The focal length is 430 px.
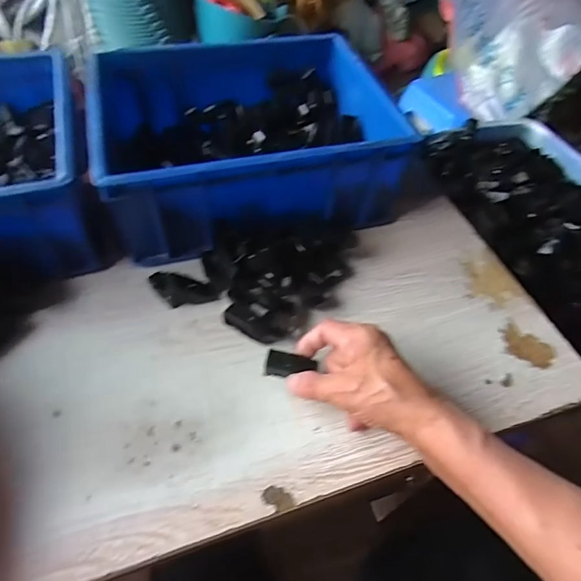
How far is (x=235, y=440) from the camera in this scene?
0.380 metres

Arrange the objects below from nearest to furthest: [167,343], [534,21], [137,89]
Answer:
[167,343] → [137,89] → [534,21]

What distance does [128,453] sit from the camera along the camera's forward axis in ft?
1.202

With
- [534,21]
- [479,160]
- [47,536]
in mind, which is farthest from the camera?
[534,21]

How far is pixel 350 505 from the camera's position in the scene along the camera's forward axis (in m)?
1.021

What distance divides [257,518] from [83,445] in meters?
0.161

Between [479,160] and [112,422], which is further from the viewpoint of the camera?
[479,160]

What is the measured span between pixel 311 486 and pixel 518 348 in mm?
264

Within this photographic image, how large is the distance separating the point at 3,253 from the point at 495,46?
1.387 m

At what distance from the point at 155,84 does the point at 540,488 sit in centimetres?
61.4

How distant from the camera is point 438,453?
0.317 m

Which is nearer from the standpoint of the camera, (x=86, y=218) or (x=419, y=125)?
(x=86, y=218)

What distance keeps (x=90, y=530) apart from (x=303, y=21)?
1.961m

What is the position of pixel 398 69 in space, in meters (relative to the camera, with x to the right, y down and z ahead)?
(0.576, -1.175, 2.272)

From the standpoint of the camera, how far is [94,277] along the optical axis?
0.478 metres

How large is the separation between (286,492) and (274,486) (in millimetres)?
11

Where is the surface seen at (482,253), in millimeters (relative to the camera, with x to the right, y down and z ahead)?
(239, -45, 530)

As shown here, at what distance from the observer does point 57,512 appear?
33.2 centimetres

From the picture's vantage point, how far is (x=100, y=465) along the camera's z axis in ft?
1.172

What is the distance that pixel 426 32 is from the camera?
2.219 meters

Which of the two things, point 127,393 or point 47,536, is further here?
point 127,393

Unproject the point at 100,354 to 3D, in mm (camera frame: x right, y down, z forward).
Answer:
(-191, 64, 429)

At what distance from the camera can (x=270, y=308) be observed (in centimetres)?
45.8
